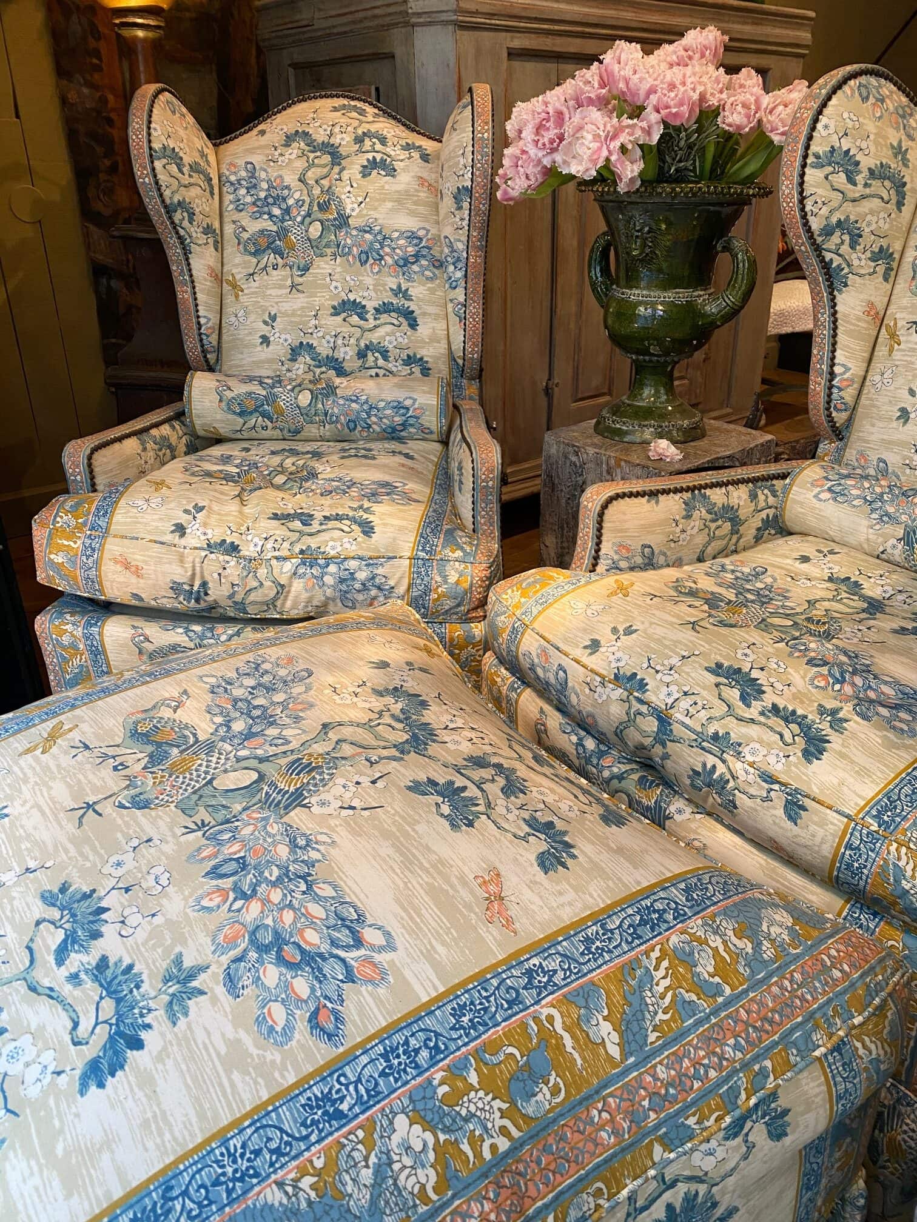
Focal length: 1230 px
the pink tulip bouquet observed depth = 1.74m
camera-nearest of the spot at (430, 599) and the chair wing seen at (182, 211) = the spot at (430, 599)
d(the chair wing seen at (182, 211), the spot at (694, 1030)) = 1.60m
